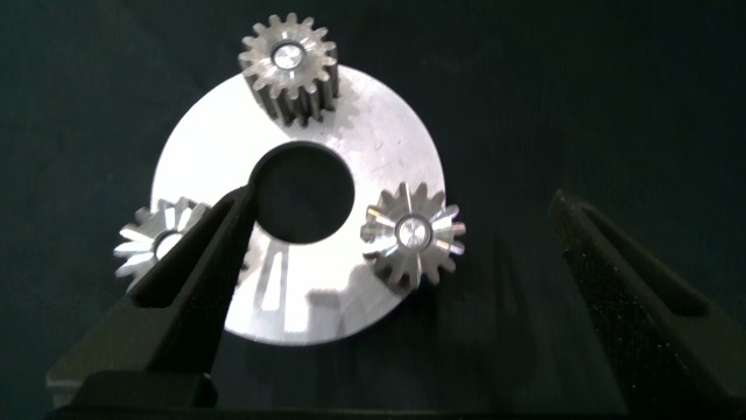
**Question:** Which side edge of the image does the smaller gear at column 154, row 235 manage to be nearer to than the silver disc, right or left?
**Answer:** left

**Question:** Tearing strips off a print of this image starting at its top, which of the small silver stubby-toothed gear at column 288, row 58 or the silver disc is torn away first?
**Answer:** the small silver stubby-toothed gear

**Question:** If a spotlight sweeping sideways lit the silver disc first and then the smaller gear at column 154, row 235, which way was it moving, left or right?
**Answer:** left

